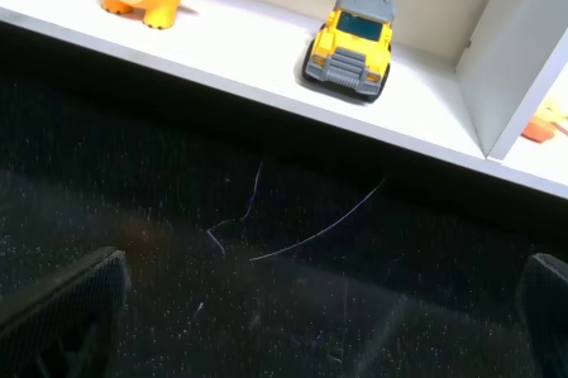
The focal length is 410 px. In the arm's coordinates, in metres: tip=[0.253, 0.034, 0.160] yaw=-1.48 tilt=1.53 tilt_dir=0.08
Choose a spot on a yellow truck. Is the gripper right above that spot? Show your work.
Yellow truck: pixel (348, 58)
Going straight down, the gripper lands: below the picture
Offset right in the picture ≈ 0.022 m
Offset up in the picture ≈ 0.222 m
Picture right, in the arm's axes = (cos(yaw), sin(yaw)) = (cos(-1.48), sin(-1.48)) = (0.091, -0.996)
Picture up, in the arm's axes = (-sin(yaw), cos(yaw)) = (0.996, 0.091)
Move = offset right · picture right + offset up · picture up = 0.022 · (0.091, -0.996) + 0.222 · (0.996, 0.091) = (0.223, -0.002) m
Goal = tip + move = (0.253, 0.034) + (0.223, -0.002) = (0.476, 0.032) m
Distance to move = √(0.223² + (-0.002)²) = 0.223 m
Lined up (within 0.02 m)? 0.223 ≥ 0.02, so no
